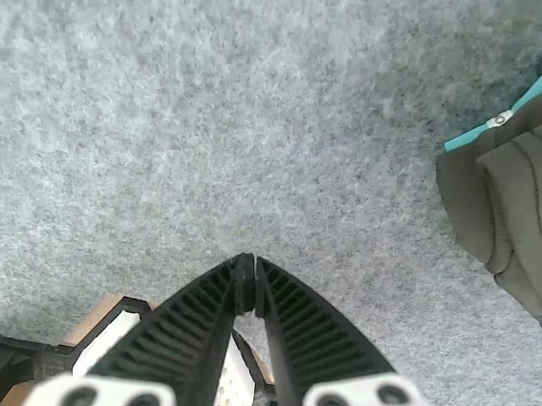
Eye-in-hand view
Checking the spot at pixel (x=70, y=106) against the spot at pixel (x=206, y=229), the farther from the camera turns out to be the spot at pixel (x=206, y=229).
Along the camera's viewing axis, the spot at pixel (x=498, y=291) is 210 millimeters out.
The spot at pixel (x=279, y=30) lies at roughly 155 millimeters from the camera.
Straight-line distance, the spot at pixel (x=279, y=30) to the spot at pixel (x=332, y=156): 59 millimeters.
The straight-line distance between the spot at pixel (x=70, y=106) and the spot at pixel (x=288, y=53) is 100 millimeters.
distance from the spot at pixel (x=206, y=229) to the spot at pixel (x=498, y=291) is roughly 162 millimeters
